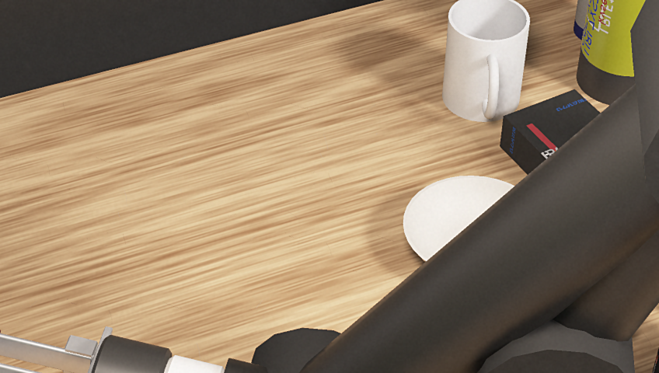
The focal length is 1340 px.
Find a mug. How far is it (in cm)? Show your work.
Location: (485, 64)
Edge pixels: (445, 57), (524, 63)
Size in pixels = sqrt((524 - 445)**2 + (63 - 57)**2) = 79 px
True size ~ 7.7 cm
Distance = focal length * true size / size in pixels = 1340 * 7.7 / 79 = 130.6 cm
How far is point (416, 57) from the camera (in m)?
1.427
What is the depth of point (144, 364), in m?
0.954
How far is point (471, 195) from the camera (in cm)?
124.8
